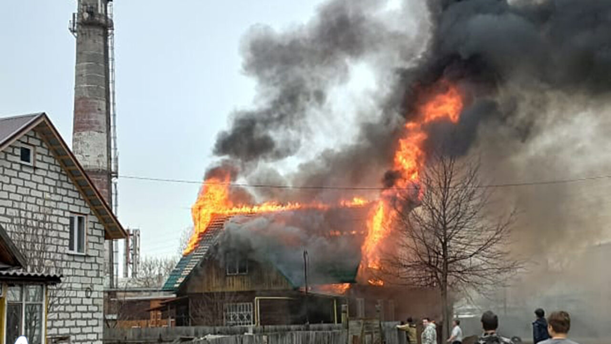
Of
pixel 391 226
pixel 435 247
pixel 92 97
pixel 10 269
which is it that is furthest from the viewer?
pixel 92 97

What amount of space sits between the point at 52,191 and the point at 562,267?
2580 cm

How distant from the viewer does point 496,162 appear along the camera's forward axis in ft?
106

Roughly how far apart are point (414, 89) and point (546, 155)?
21.2 ft

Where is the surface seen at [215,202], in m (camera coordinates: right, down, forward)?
(-4.47, 1.51, 37.78)

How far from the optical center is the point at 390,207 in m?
33.0

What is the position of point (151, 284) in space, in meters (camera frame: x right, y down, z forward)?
(-15.64, 11.42, 76.94)

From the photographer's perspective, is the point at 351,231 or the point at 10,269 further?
the point at 351,231

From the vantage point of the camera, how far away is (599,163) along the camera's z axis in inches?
1283

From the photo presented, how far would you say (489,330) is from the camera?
722 cm

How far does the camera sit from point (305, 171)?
36625 mm

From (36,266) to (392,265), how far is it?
1571 centimetres

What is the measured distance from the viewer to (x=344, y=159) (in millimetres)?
35312

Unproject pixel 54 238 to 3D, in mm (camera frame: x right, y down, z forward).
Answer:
(-7176, 1901, 21625)

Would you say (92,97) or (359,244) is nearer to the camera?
(359,244)

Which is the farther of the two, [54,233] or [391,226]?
[391,226]

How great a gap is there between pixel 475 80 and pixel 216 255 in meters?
14.9

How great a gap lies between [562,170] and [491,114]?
463 cm

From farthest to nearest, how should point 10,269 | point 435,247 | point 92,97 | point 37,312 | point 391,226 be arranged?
1. point 92,97
2. point 391,226
3. point 435,247
4. point 37,312
5. point 10,269

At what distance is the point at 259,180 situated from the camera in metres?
37.3

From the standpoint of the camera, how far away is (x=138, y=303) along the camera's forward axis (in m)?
46.6

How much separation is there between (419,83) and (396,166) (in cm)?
373

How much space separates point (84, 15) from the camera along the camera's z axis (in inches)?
1895
